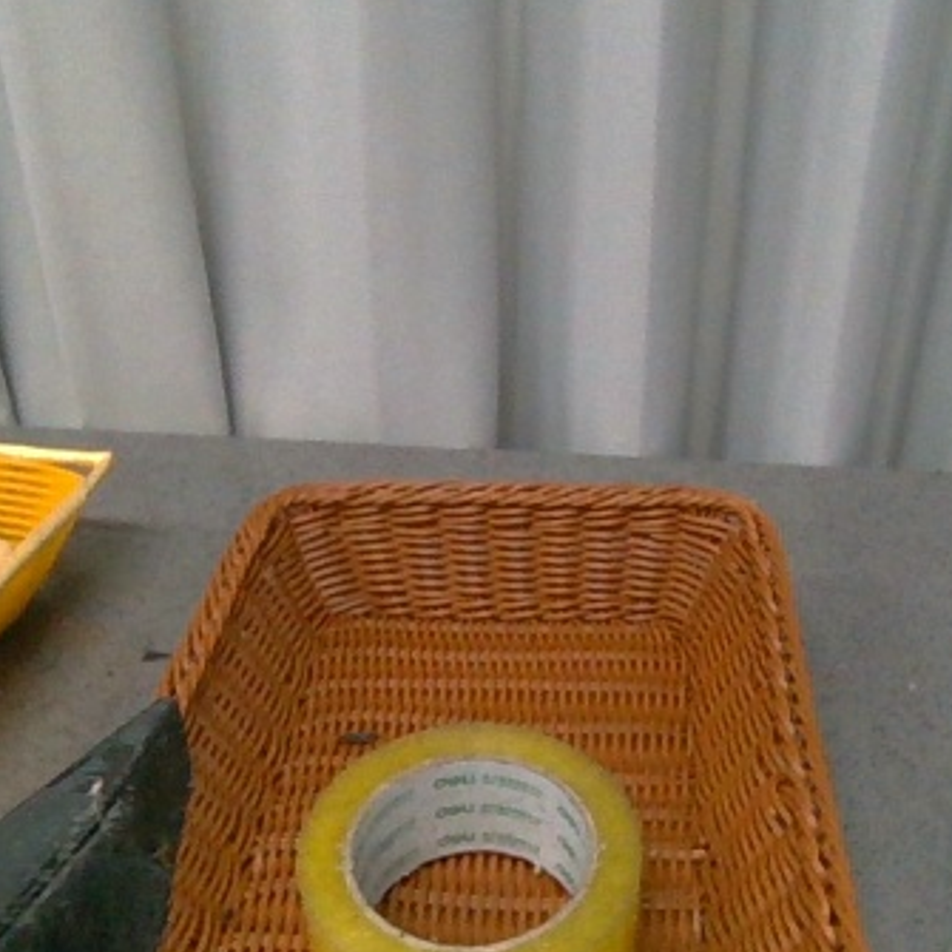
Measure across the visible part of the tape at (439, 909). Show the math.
True size ≈ 10.1 cm
Endpoints: (305, 909), (637, 909)
Size in pixels = 637 − 305 = 332 px
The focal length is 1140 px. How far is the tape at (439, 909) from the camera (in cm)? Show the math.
Distance = focal length × true size ÷ size in pixels = 1140 × 10.1 ÷ 332 = 34.7 cm
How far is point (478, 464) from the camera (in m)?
0.719
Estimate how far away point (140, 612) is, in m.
0.576
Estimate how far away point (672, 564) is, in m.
0.541
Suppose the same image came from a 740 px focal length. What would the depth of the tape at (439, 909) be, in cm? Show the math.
Distance = focal length × true size ÷ size in pixels = 740 × 10.1 ÷ 332 = 22.5 cm
